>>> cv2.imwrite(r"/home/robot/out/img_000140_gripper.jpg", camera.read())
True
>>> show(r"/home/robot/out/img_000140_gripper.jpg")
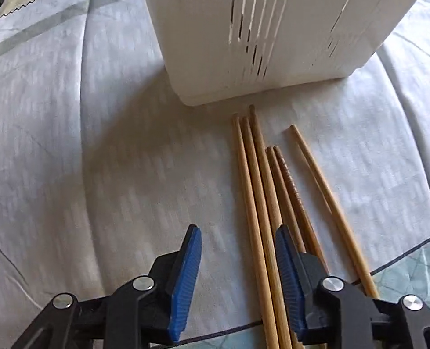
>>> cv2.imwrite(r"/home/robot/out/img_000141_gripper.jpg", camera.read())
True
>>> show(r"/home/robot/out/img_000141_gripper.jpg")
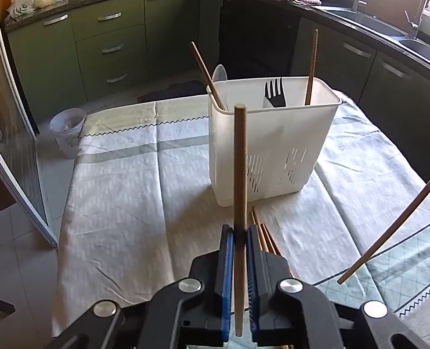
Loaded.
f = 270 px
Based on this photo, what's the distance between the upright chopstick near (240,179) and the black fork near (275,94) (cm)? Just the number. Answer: 22.2
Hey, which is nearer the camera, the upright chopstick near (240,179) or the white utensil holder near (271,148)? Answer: upright chopstick
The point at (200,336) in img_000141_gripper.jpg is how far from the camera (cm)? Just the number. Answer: 6.9
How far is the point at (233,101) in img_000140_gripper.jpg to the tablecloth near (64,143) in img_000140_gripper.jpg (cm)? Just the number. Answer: 12.4
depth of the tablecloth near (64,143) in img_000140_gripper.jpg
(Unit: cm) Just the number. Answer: 17.2
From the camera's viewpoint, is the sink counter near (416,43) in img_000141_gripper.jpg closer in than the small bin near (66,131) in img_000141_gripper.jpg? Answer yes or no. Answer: Yes.
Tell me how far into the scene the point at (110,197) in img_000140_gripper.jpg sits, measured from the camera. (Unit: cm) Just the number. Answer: 16.3
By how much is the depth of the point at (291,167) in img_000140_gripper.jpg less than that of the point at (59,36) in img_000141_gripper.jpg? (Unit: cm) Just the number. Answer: 109.3
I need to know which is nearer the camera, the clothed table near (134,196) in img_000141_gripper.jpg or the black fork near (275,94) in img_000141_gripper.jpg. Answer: black fork
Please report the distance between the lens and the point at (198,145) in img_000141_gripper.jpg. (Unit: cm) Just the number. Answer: 45.5
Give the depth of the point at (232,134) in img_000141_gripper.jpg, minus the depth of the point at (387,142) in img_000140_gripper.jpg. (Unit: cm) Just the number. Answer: 10.1
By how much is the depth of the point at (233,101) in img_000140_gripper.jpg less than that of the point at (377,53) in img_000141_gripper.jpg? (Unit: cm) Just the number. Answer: 63.5
